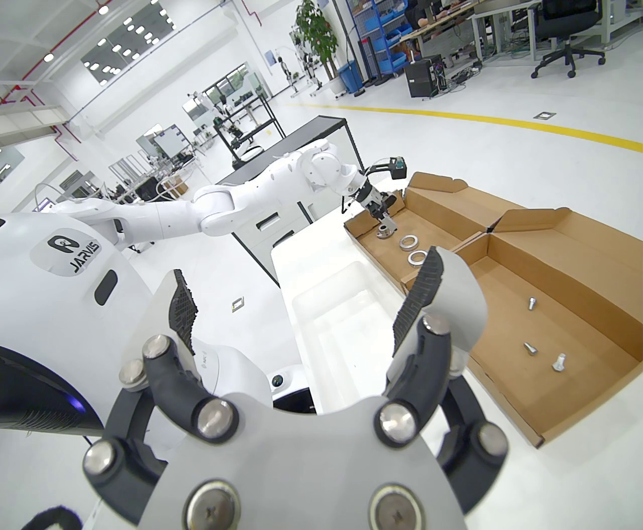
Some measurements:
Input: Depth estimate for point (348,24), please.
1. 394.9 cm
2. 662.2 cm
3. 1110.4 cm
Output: 1. 394.9 cm
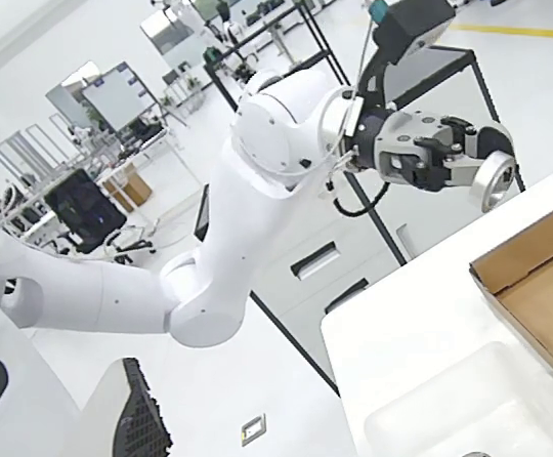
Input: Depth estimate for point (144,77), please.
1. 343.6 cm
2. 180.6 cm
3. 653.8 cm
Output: 3. 653.8 cm
